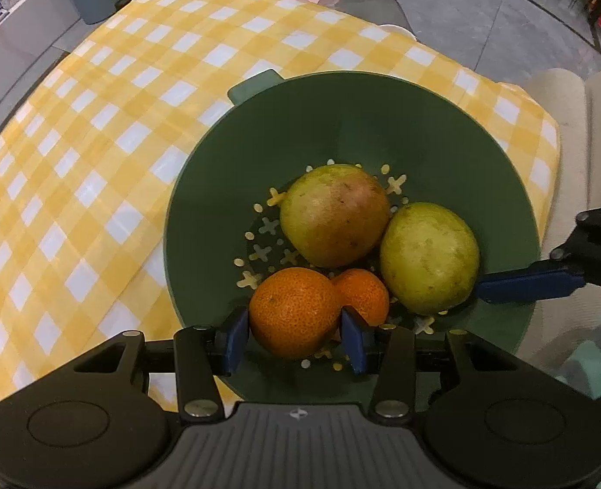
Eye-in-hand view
<question>Compute the depth of the yellow-green fruit located at column 429, row 258 in camera coordinates. Measure in m. Leave out the unit.</question>
<answer>0.17</answer>
<question>What's the distance from my viewpoint to the reddish-green fruit located at column 333, row 214, in m? Leave out the unit.</question>
<answer>0.18</answer>
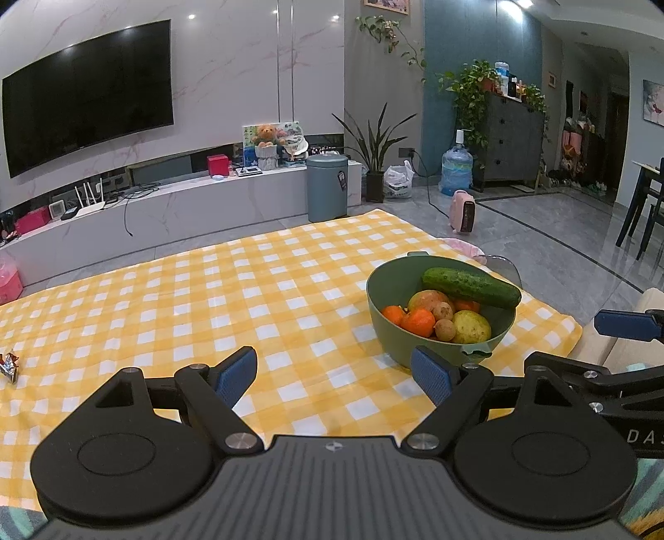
<question>Compute the depth of the cucumber located at column 471, row 287 in camera coordinates. Measure in m. Leave out the unit.</question>
<answer>0.37</answer>
<question>What's the distance from my viewpoint to the yellow-green fruit located at column 471, row 327, in m? Leave out the unit.</question>
<answer>0.35</answer>
